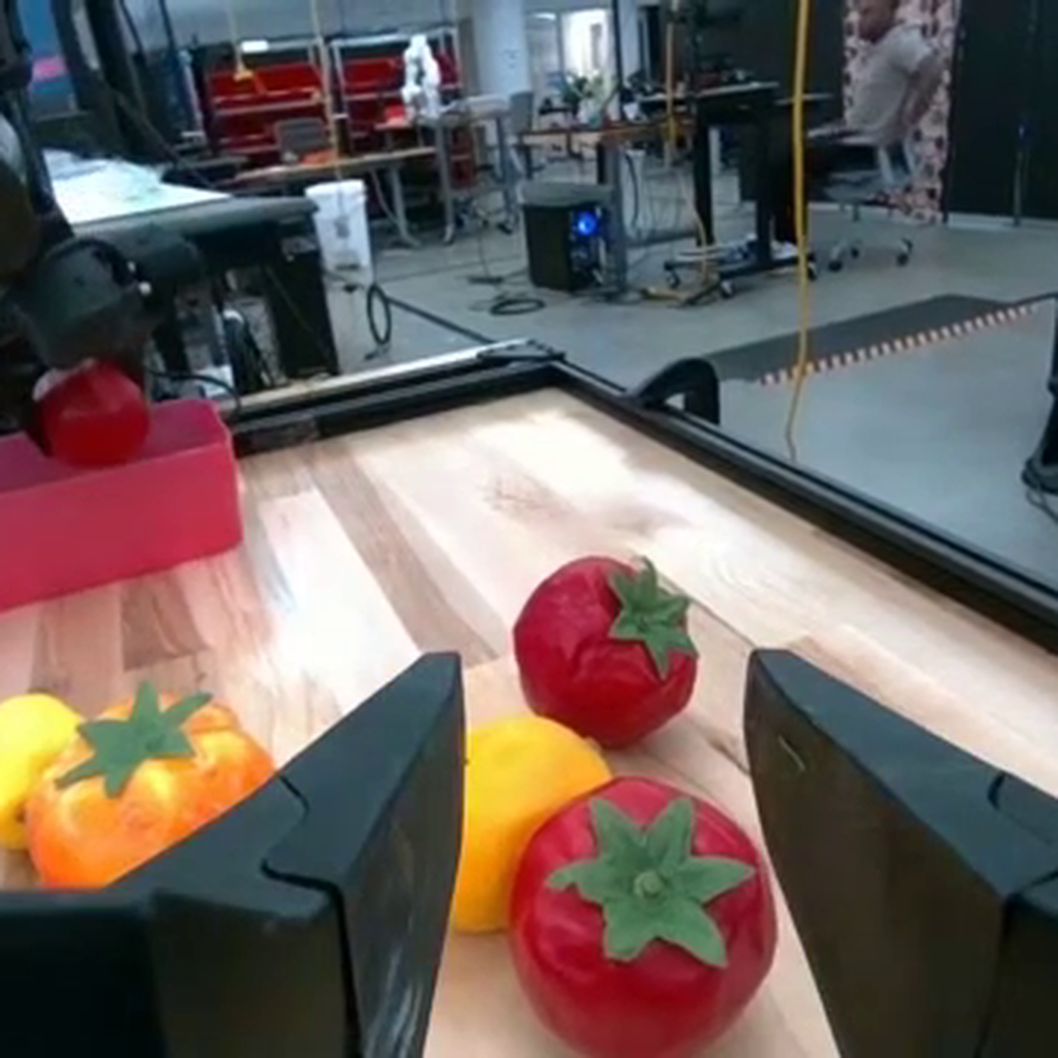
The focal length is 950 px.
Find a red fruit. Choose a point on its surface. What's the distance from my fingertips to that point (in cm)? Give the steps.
Where the fingertips would meet: at (604, 700), depth ≈ 10.9 cm
Red fruit: at (603, 645), depth ≈ 33.1 cm
Forward = object depth − fingertip depth = 33.1 − 10.9 = 22.2 cm
Right of the fingertips ≈ 2.1 cm
Down from the fingertips ≈ 1.9 cm
Straight-line distance = √(forward² + right² + down²) = √(22.2² + 2.1² + 1.9²) = 22.4 cm
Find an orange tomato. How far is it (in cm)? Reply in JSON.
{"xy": [160, 765], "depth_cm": 28.1}
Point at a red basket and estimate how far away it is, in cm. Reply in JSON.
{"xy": [22, 530], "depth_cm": 51.9}
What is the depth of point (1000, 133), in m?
5.35
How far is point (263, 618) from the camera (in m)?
0.48
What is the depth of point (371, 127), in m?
5.17
